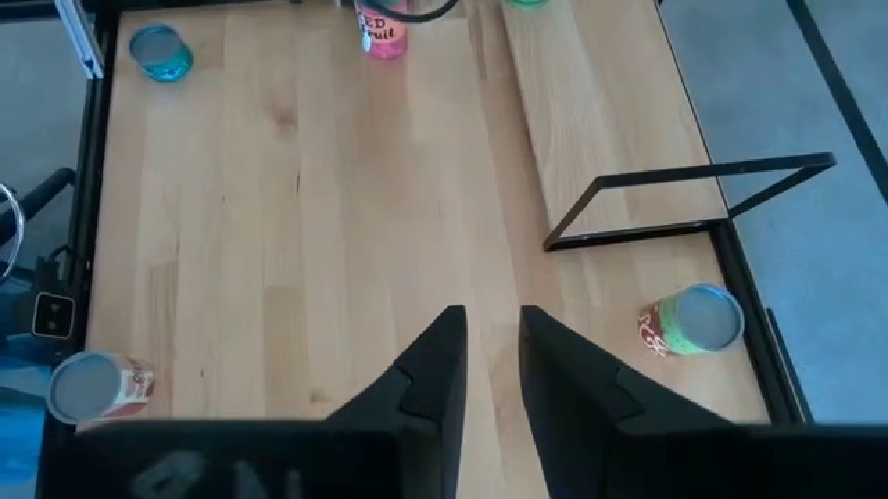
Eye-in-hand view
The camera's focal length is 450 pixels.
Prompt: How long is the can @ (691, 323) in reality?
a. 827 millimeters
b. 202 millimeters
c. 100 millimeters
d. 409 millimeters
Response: c. 100 millimeters

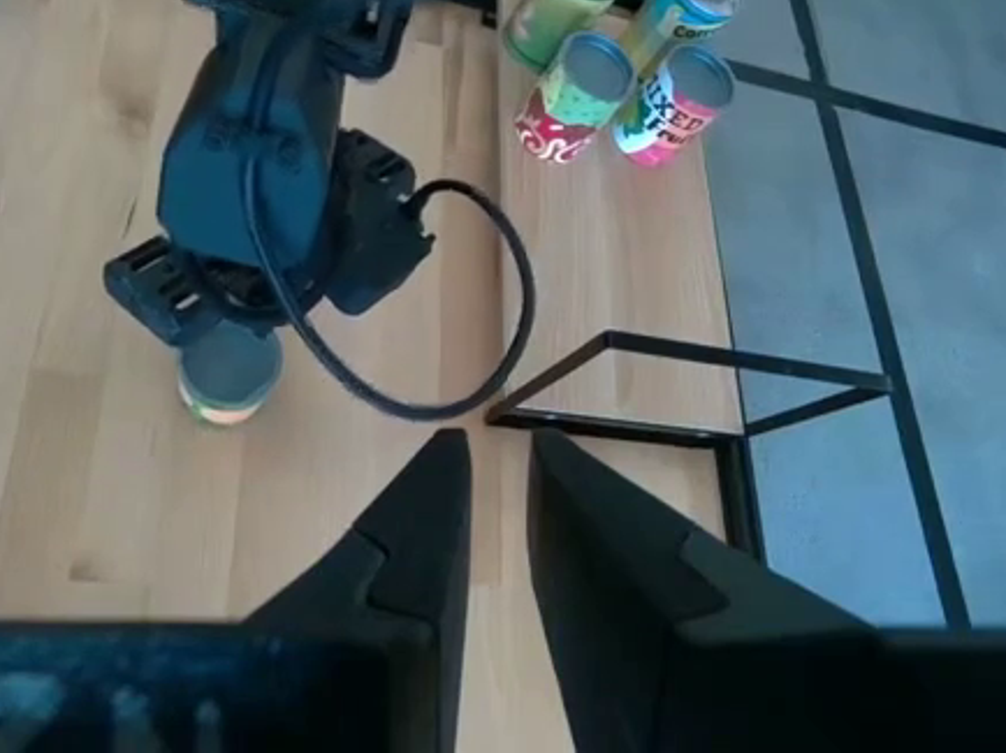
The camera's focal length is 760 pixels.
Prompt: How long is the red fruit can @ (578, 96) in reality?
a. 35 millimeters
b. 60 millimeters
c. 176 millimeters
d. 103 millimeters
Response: d. 103 millimeters

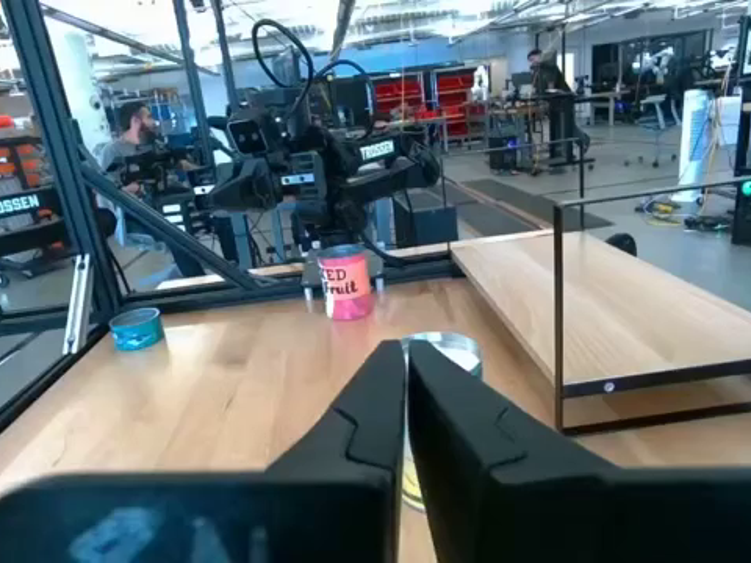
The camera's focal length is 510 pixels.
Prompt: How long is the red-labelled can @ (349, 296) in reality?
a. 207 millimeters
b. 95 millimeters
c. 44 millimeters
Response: b. 95 millimeters

